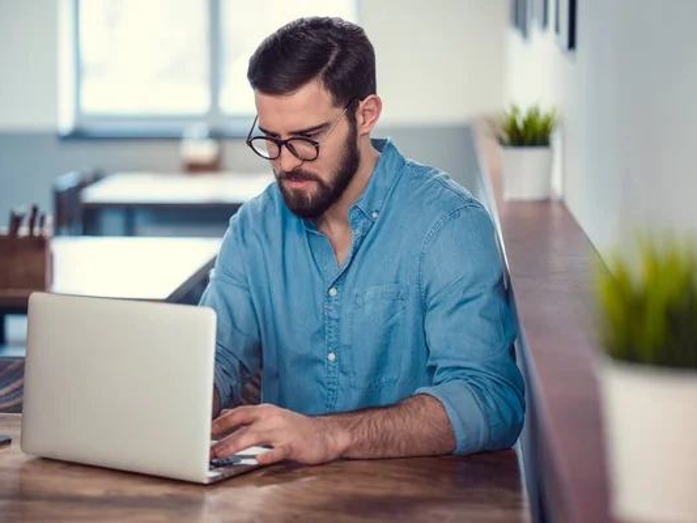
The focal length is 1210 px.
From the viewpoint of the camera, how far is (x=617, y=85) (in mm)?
2175

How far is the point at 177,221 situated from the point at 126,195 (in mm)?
1802

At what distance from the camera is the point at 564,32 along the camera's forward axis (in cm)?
309

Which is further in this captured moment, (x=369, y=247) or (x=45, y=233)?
(x=45, y=233)

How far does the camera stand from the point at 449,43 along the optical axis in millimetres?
7615

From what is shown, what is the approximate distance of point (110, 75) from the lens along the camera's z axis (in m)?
7.88

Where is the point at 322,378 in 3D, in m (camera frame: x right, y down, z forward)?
(-0.05, 0.22, 2.26)

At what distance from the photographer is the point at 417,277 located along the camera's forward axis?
2187 millimetres

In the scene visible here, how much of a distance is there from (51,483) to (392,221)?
812 millimetres

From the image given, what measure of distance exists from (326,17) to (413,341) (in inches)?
25.0

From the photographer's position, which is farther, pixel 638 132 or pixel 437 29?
pixel 437 29

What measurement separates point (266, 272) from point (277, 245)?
6 cm

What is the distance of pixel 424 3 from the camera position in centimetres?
757

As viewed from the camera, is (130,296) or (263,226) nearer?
(263,226)

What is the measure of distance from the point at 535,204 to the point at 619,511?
2.33 meters

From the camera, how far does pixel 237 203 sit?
220 inches

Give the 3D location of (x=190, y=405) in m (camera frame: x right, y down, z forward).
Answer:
(-0.22, 0.20, 1.67)

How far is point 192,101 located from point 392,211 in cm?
587

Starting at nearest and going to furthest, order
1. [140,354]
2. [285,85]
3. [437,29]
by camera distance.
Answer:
[140,354] < [285,85] < [437,29]

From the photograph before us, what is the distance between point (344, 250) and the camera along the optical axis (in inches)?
89.7

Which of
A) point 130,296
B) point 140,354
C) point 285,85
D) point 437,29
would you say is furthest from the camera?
point 437,29

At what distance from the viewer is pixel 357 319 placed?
221cm

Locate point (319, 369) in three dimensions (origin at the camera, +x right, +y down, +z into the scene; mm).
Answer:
(-54, 201, 2263)
